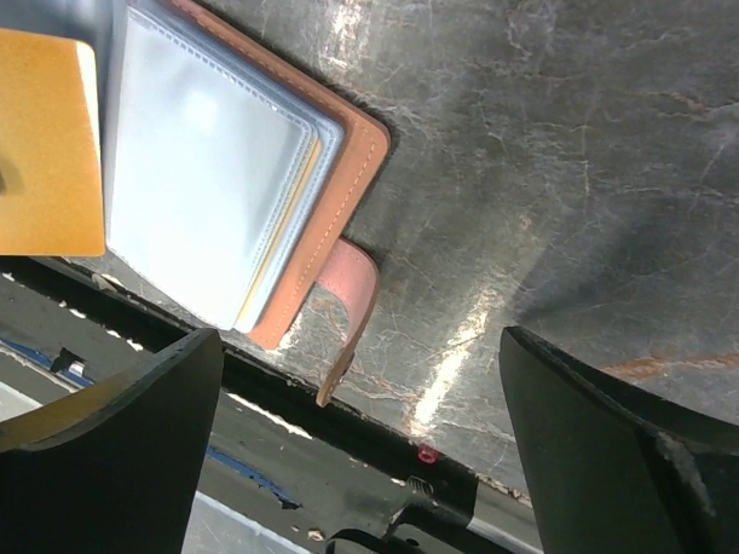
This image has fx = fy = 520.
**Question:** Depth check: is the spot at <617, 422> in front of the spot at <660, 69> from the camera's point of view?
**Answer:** yes

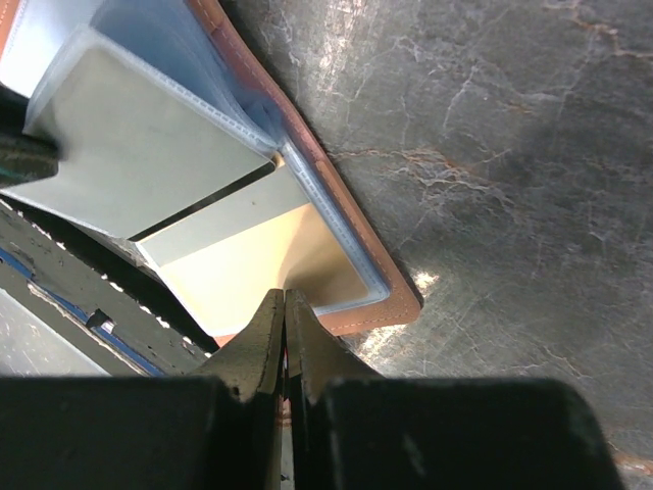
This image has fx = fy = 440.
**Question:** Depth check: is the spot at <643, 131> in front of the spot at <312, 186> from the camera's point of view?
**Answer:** yes

